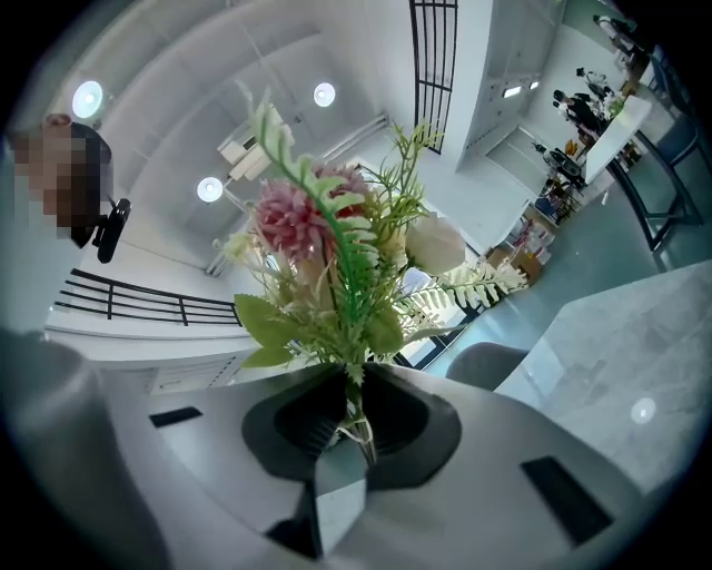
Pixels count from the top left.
pixel (450, 314) depth from viewpoint - 2.79 m.
pixel (226, 150) distance from pixel (453, 324) - 5.42 m.
range to pixel (226, 150) - 2.26 m.
